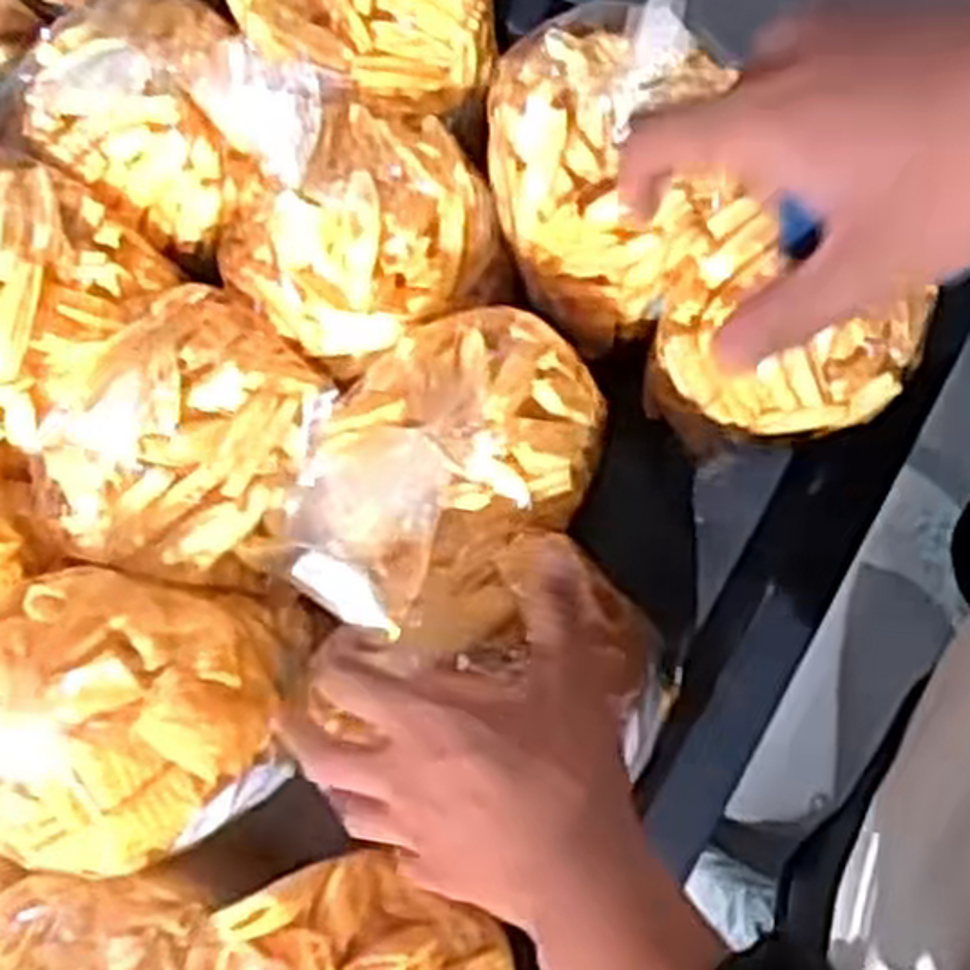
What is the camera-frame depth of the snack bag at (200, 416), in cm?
63.4
